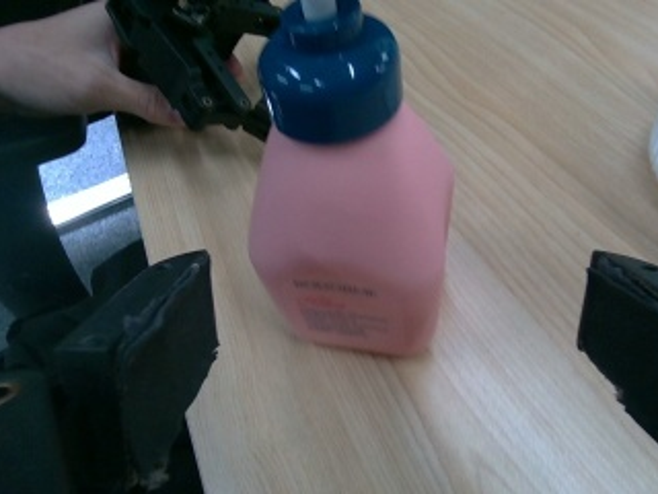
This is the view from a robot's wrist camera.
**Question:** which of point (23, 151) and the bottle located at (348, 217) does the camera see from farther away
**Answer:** point (23, 151)

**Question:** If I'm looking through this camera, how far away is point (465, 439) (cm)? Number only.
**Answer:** 17.2

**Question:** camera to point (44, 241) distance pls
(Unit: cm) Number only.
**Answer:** 39.6

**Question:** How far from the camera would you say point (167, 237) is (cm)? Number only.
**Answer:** 26.5

